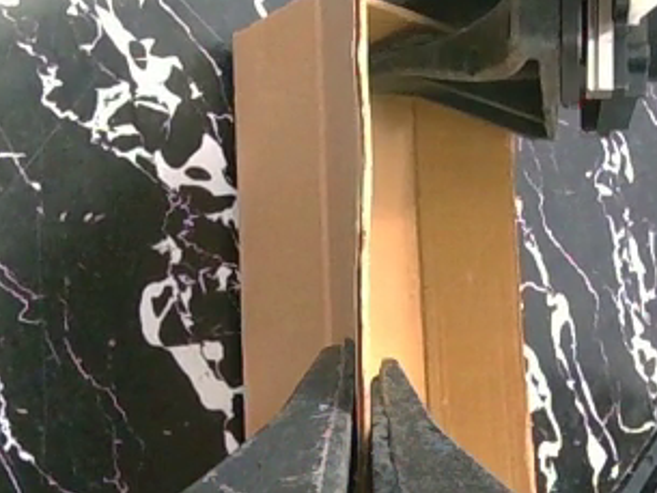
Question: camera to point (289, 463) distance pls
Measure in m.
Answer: 0.09

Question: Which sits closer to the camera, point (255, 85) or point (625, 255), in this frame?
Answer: point (255, 85)

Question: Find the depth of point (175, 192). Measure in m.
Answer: 0.28

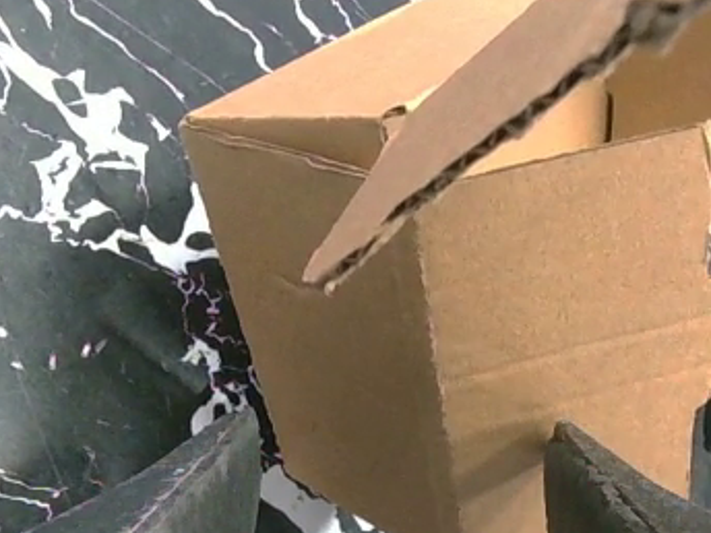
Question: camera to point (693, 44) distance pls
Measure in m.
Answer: 0.26

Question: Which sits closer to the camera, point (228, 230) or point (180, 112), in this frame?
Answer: point (228, 230)

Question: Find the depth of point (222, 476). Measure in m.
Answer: 0.12

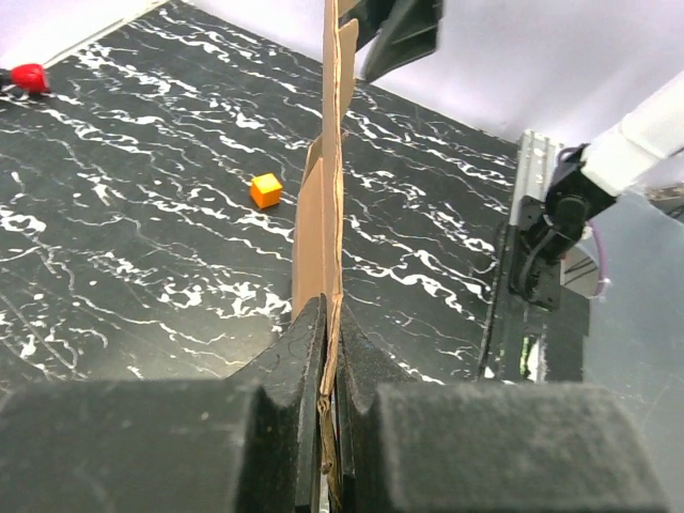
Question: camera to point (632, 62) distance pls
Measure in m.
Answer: 0.64

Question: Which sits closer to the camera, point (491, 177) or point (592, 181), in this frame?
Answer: point (592, 181)

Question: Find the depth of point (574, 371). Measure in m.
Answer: 0.49

